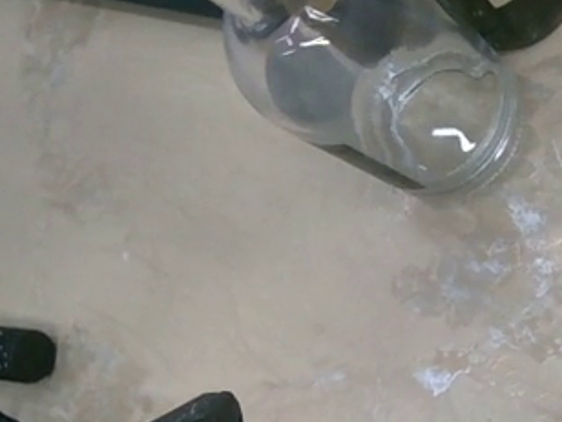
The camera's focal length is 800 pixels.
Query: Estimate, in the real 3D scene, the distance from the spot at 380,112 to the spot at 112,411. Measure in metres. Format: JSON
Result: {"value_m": 0.332}
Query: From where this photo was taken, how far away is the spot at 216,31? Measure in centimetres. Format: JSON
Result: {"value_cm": 58.8}
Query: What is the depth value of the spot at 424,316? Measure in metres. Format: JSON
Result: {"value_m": 0.442}
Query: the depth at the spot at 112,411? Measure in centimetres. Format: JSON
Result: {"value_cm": 57.4}
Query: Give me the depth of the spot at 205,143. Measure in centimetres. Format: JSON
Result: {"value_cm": 57.3}
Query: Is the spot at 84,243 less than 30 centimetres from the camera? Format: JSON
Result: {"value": false}
